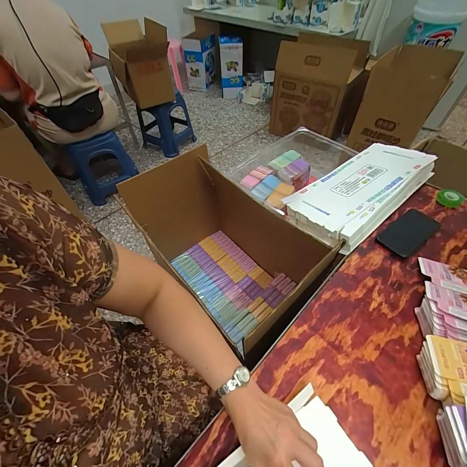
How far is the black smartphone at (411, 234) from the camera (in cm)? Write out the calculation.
Opposite edges: (388, 250), (425, 214)
Physical size parallel to the image plane ≈ 12.8 cm
Apparent size = √((425 − 388)² + (250 − 214)²) = 52 px
Focal length ≈ 240 px
Depth = focal length × physical size ÷ apparent size = 240 × 12.8 ÷ 52 = 59.1 cm
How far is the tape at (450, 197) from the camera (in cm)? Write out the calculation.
Opposite edges: (435, 199), (464, 199)
Physical size parallel to the image plane ≈ 7.9 cm
Apparent size = 464 − 435 = 29 px
Depth = focal length × physical size ÷ apparent size = 240 × 7.9 ÷ 29 = 65.4 cm
